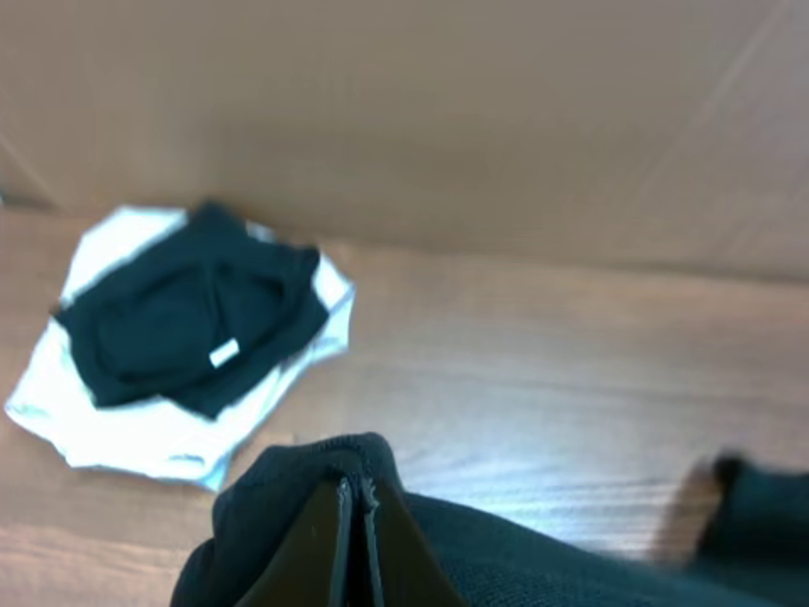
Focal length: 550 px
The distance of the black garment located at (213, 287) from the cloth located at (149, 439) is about fifteen centimetres.
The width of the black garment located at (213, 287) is twenty-two centimetres.
